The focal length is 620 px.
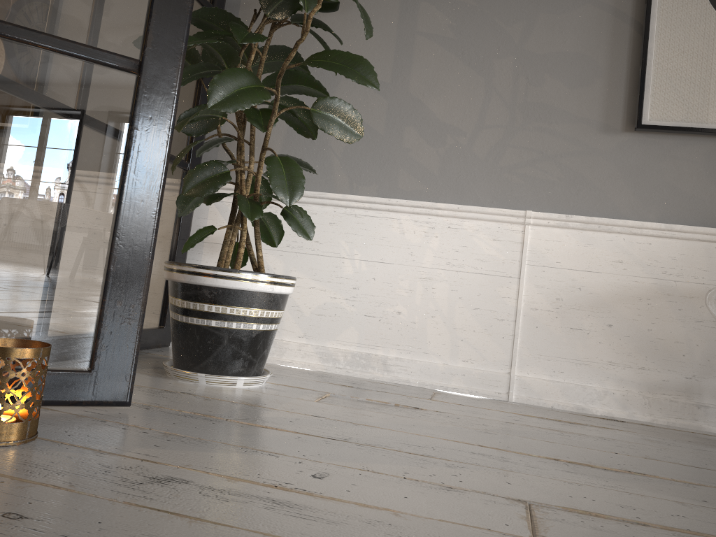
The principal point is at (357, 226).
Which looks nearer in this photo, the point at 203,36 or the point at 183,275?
the point at 183,275

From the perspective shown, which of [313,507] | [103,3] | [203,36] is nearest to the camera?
[313,507]

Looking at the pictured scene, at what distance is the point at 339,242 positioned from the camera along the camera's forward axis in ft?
6.94

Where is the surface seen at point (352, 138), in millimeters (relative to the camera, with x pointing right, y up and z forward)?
(-16, 237, 1662)

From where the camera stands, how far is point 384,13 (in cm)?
218

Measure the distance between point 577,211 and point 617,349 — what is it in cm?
44

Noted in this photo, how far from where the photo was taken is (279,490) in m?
0.85

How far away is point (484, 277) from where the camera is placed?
1999 mm

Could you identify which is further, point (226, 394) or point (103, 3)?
point (226, 394)

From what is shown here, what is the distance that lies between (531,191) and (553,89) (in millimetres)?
348

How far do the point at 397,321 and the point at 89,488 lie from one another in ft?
4.44

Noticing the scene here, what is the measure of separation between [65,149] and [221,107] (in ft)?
1.14

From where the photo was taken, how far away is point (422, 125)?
82.9 inches

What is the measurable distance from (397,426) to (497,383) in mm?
696

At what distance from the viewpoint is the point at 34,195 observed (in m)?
1.11

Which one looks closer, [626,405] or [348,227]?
[626,405]

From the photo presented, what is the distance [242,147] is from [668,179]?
1.30m

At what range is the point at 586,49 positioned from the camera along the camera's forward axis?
2.02 metres

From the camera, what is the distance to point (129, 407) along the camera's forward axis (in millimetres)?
1210

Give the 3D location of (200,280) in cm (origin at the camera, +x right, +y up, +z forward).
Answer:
(-39, -13, 153)

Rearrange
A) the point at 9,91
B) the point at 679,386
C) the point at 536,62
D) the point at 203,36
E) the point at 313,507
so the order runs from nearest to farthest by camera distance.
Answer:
the point at 313,507 → the point at 9,91 → the point at 203,36 → the point at 679,386 → the point at 536,62

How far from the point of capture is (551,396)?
190 centimetres

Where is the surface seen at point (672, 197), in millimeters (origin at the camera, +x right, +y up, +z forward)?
(971, 89, 1911)
